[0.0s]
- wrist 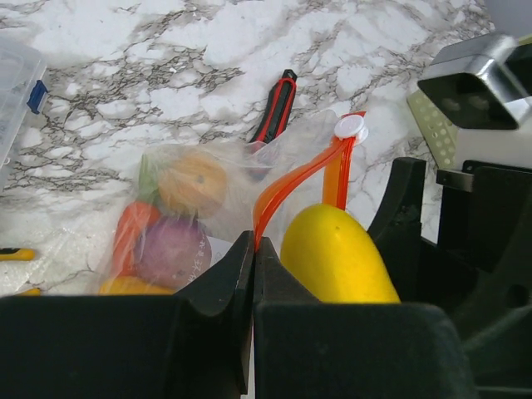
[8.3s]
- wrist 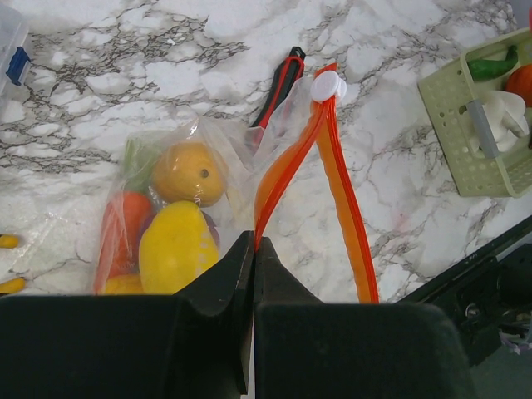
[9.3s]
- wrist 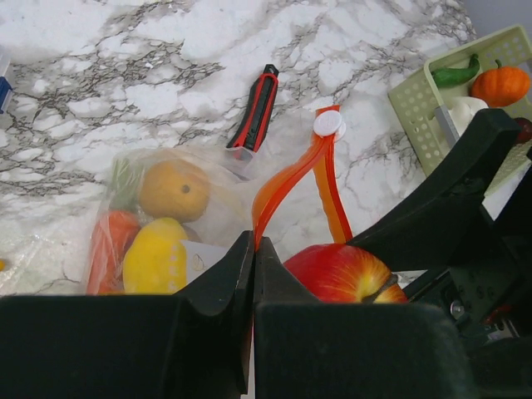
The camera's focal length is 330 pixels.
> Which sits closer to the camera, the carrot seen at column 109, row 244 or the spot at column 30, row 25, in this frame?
carrot seen at column 109, row 244
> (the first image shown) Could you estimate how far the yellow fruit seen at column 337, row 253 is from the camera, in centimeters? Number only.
13.7
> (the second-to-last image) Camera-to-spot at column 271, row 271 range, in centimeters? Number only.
9.6
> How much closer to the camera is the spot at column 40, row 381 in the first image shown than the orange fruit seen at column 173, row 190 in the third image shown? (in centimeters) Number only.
25.5
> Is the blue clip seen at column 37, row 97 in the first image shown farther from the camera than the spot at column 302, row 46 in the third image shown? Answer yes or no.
no
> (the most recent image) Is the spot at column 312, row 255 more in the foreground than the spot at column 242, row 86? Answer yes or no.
yes
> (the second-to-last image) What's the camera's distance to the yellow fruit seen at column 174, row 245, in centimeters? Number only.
22.9
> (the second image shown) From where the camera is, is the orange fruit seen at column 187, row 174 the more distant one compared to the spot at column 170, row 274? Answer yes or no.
yes
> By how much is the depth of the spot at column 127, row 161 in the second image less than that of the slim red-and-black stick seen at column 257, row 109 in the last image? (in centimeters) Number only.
8.5
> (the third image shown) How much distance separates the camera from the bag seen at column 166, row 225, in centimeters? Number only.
25.9
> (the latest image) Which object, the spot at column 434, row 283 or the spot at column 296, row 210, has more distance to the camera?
spot at column 434, row 283
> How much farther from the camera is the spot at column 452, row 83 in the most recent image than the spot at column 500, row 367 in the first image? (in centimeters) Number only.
43.4
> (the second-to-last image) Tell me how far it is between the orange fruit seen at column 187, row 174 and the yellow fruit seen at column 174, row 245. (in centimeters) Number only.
6.6
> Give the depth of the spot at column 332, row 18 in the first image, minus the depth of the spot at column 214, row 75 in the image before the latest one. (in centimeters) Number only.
12.0
